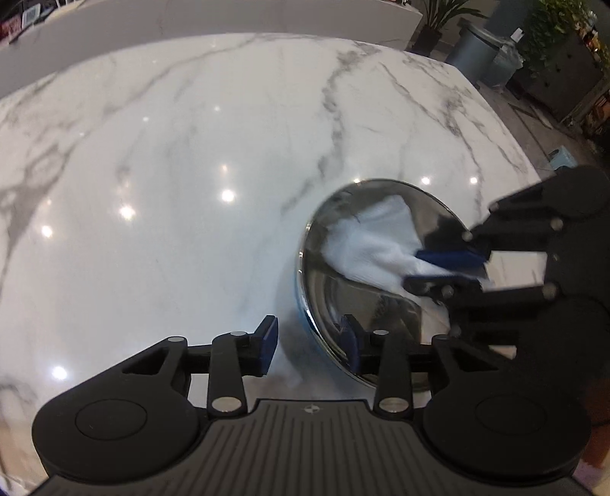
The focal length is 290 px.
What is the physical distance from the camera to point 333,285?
7.17 inches

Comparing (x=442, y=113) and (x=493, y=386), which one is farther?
(x=442, y=113)

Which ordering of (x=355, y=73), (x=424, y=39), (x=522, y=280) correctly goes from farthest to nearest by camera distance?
(x=424, y=39), (x=355, y=73), (x=522, y=280)

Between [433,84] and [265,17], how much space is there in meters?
1.034

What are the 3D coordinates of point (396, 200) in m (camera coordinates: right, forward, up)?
(0.060, 0.188, 0.037)

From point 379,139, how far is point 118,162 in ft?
0.898

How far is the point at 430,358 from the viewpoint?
3.30 inches

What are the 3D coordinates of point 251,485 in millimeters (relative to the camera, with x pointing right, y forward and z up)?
(-11, 38, -42)

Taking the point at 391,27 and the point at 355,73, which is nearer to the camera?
the point at 355,73

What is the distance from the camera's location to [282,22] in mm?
998

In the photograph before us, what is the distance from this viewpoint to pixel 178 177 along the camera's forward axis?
0.719ft

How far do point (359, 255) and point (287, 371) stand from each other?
93 millimetres

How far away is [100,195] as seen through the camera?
7.65 inches

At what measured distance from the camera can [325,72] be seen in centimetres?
33.3

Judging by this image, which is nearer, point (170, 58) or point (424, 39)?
point (170, 58)

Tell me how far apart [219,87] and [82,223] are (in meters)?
0.209

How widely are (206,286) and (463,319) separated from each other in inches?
6.52

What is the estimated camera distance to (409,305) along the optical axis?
0.190 m

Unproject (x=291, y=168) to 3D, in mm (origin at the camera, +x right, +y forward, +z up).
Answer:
(-17, 250, 78)

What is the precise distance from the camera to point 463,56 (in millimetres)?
1221

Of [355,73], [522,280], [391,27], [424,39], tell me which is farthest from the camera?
[424,39]

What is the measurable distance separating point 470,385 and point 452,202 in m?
0.272

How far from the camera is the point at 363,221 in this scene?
0.631 ft
